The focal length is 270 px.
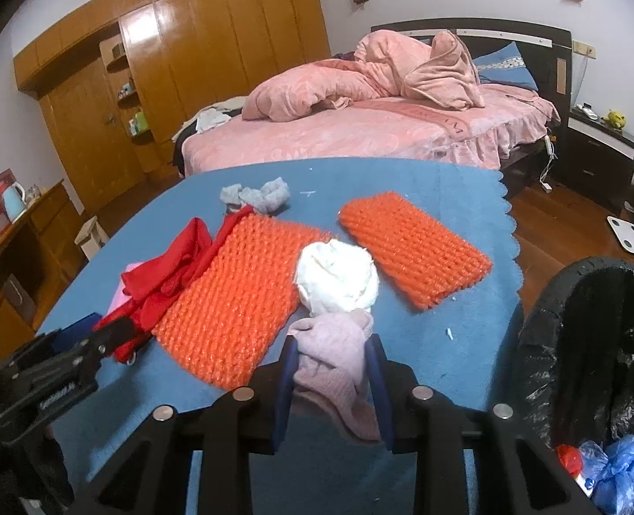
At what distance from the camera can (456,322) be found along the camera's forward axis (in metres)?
0.151

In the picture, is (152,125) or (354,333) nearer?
(354,333)

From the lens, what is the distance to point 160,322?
0.597 feet

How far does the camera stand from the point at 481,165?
765 mm

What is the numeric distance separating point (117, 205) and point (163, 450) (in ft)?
11.264

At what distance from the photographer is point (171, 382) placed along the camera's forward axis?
161mm

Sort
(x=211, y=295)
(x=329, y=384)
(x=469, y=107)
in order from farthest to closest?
(x=469, y=107)
(x=211, y=295)
(x=329, y=384)

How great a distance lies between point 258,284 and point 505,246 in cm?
21.4

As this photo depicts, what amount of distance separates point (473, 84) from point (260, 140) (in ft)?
2.730

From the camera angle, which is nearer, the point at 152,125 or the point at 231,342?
the point at 231,342

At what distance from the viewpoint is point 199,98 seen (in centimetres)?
238.9

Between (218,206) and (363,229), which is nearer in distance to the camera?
(363,229)

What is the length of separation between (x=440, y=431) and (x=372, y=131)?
0.718 meters

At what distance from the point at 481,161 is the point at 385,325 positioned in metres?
0.877

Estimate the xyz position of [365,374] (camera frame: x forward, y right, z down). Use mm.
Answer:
(106, 20, 50)

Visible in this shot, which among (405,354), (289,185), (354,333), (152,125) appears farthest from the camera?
(152,125)

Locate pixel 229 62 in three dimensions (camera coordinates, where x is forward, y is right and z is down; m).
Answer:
(2.328, -0.997, -2.168)

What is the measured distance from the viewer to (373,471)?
99 mm

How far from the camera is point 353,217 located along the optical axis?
0.235 meters

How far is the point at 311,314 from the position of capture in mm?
155

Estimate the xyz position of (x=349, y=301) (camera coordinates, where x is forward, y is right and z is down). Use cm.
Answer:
(14.9, 1.8, 2.4)

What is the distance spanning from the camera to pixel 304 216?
28.3cm

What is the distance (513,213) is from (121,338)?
1.346m
